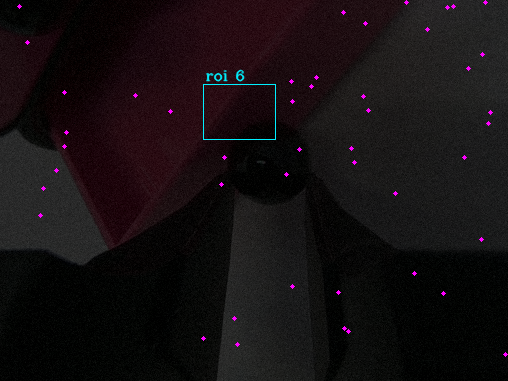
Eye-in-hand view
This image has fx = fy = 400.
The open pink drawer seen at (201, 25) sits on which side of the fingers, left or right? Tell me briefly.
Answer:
The open pink drawer seen at (201, 25) lies to the gripper's left.
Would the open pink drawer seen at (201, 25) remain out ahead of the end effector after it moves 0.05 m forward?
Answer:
Yes
